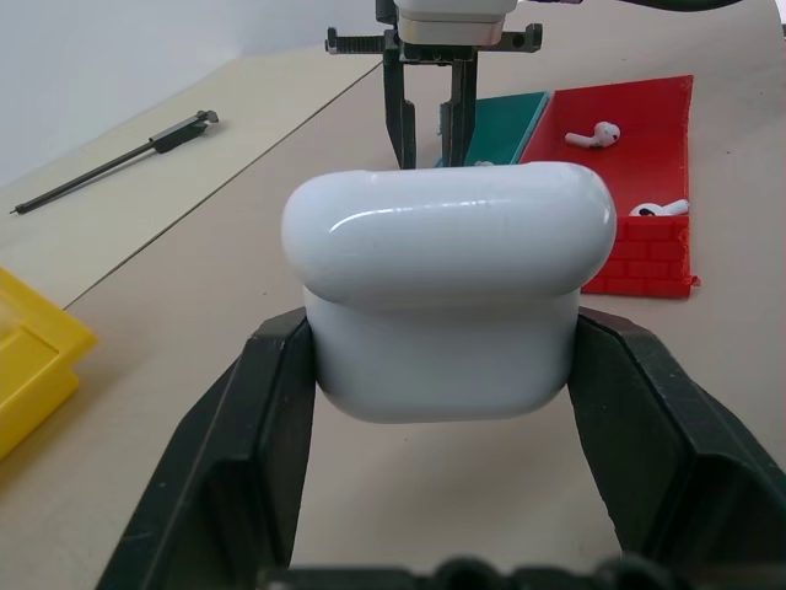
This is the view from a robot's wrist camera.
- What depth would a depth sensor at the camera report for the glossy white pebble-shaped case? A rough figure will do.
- I'd estimate 7 centimeters.
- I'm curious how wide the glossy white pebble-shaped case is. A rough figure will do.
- I'd put it at 5 centimeters.
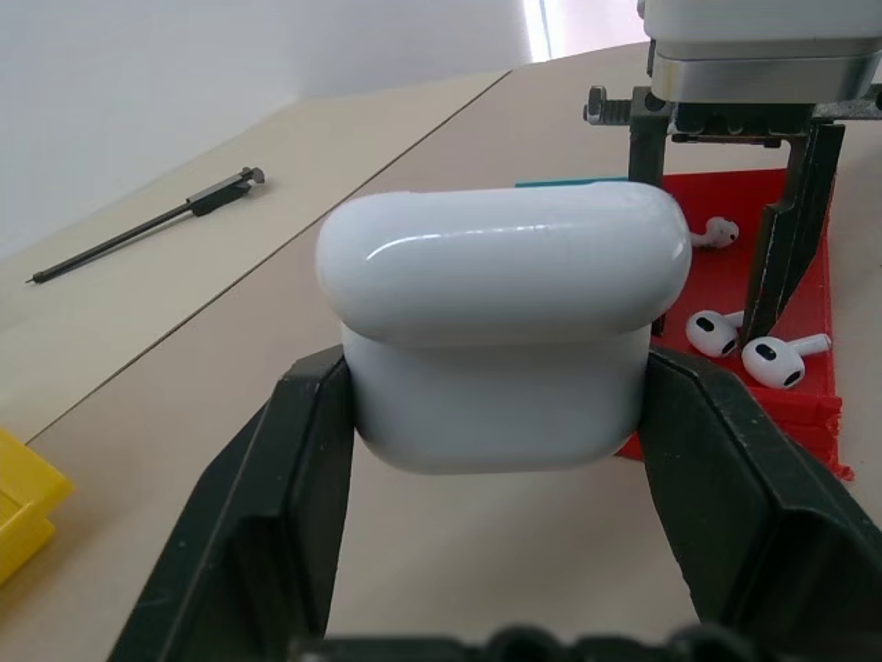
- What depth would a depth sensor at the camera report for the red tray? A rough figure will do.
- I'd estimate 14 centimeters.
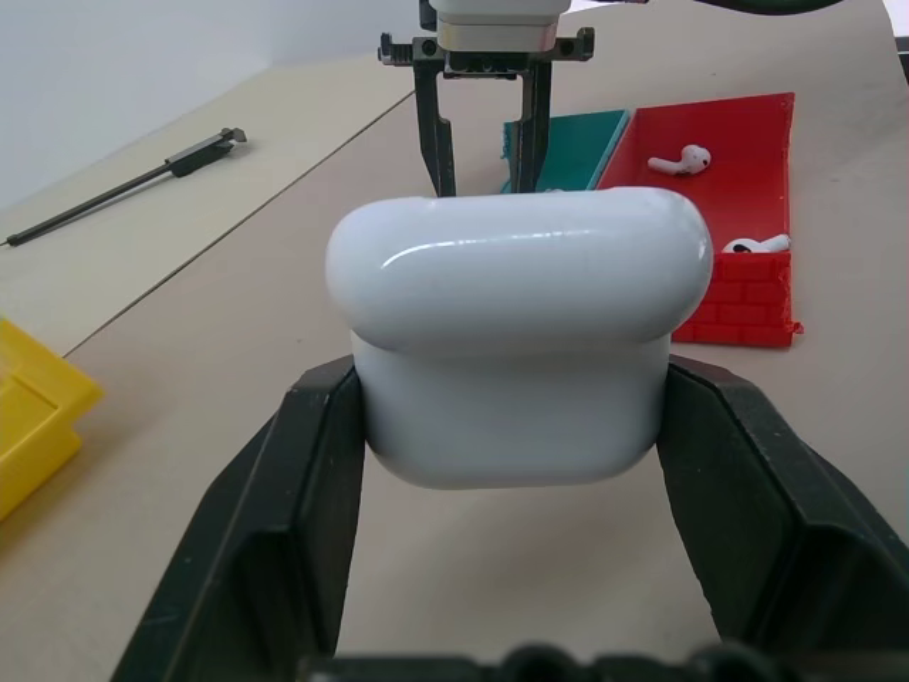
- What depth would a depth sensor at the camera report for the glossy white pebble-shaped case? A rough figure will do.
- I'd estimate 7 centimeters.
